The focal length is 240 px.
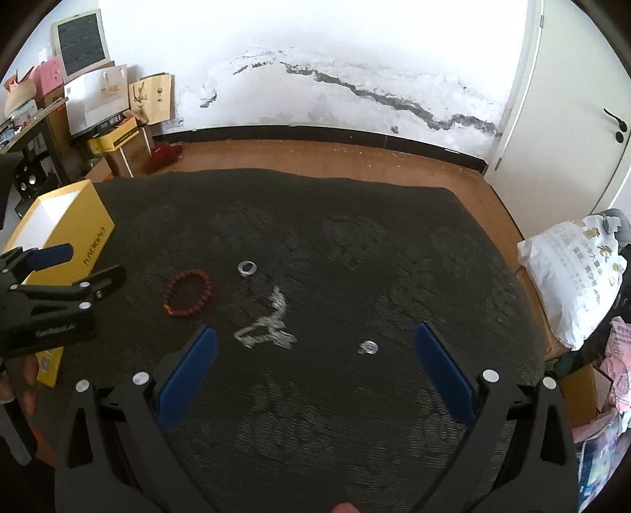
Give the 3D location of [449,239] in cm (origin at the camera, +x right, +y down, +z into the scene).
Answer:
(20.9, -3.0, 34.2)

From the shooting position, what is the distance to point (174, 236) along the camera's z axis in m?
0.313

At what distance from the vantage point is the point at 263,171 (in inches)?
16.60

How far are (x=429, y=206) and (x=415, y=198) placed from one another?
0.030 metres

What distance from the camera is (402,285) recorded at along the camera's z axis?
285mm

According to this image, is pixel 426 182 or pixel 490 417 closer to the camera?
pixel 490 417

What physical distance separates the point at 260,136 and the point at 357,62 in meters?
0.792

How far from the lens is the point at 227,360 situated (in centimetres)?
21.7

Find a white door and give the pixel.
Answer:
(584, 99)

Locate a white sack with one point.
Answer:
(572, 272)

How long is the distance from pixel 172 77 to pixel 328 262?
1.689 meters

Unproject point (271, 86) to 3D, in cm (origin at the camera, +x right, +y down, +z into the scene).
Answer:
(-27.3, -103.2, 116.8)

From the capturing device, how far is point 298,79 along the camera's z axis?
1.136 m

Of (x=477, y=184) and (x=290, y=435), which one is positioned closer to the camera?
(x=290, y=435)

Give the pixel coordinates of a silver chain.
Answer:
[266, 326]

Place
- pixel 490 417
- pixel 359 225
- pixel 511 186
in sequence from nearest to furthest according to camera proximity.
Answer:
pixel 490 417
pixel 359 225
pixel 511 186

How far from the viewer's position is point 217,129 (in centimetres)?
137.9

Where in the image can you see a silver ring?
[247,268]

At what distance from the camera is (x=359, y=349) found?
0.767 feet

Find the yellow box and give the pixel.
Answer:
[79,233]

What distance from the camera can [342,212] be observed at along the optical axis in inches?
14.16

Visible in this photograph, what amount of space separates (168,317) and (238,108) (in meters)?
1.498
